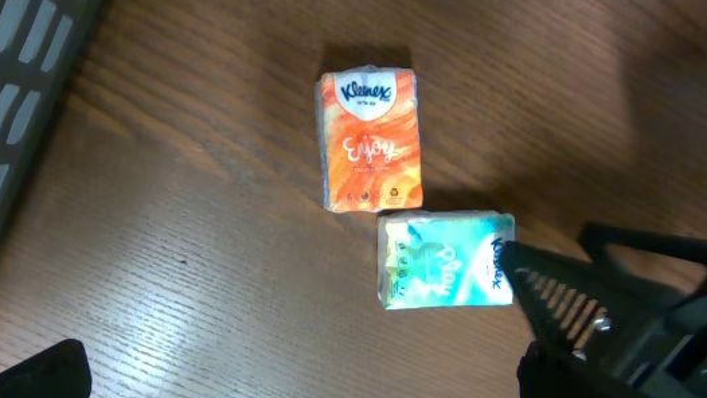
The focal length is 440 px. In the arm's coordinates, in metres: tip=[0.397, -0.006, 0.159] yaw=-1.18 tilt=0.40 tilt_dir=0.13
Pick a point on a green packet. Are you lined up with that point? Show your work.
Green packet: at (438, 246)
Where the gripper would land: (268, 250)
Gap right in the image ~ 0.091 m
Gap up in the image ~ 0.006 m
Image right, in the arm's axes = (cos(yaw), sin(yaw)) = (cos(-1.18), sin(-1.18)) = (0.381, -0.925)
Image up, in the arm's axes = (-sin(yaw), cos(yaw)) = (0.925, 0.381)
Move = gap right * image right + gap up * image up = 0.091 * (0.381, -0.925) + 0.006 * (0.925, 0.381) = (0.040, -0.082) m
Target = tip + move = (0.397, -0.006) + (0.040, -0.082) = (0.437, -0.088) m
Distance to move = sqrt(0.040**2 + (-0.082)**2) = 0.091 m
Lined up (within 0.02 m)? 0.091 >= 0.02, so no
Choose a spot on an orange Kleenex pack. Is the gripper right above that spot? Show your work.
Orange Kleenex pack: at (367, 96)
Where the gripper would land: (268, 250)
Gap right in the image ~ 0.052 m
Gap up in the image ~ 0.086 m
Image right, in the arm's axes = (cos(yaw), sin(yaw)) = (cos(-1.18), sin(-1.18)) = (0.381, -0.925)
Image up, in the arm's axes = (-sin(yaw), cos(yaw)) = (0.925, 0.381)
Move = gap right * image right + gap up * image up = 0.052 * (0.381, -0.925) + 0.086 * (0.925, 0.381) = (0.099, -0.015) m
Target = tip + move = (0.397, -0.006) + (0.099, -0.015) = (0.496, -0.021) m
Distance to move = sqrt(0.099**2 + (-0.015)**2) = 0.100 m
Lined up (within 0.02 m)? 0.100 >= 0.02, so no
